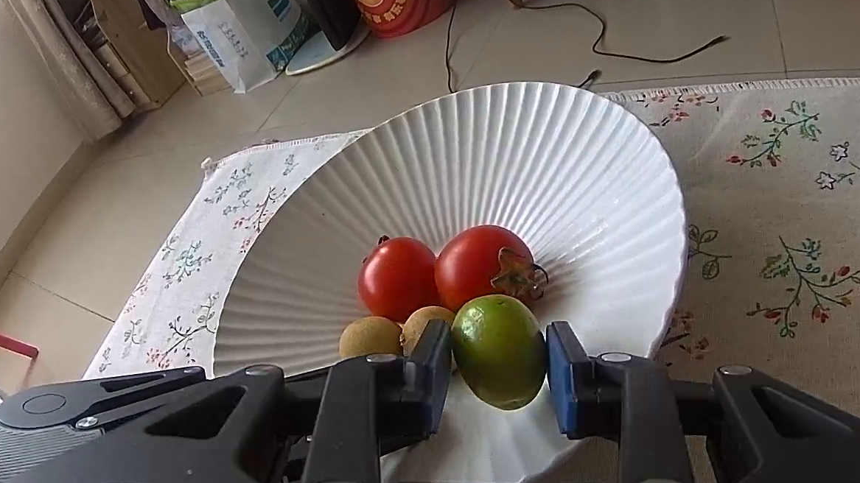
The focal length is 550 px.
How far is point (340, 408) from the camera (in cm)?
7.7
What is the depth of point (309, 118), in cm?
119.0
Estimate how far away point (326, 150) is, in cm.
37.1
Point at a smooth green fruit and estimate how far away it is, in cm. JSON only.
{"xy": [500, 350], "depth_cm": 12.4}
